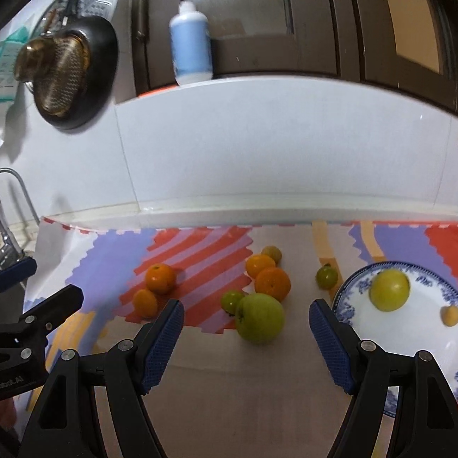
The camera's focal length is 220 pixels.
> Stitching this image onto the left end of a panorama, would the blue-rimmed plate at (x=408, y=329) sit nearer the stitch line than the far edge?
yes
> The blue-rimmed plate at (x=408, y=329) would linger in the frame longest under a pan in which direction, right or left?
right
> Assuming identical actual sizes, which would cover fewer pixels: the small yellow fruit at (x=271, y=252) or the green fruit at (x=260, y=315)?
the small yellow fruit
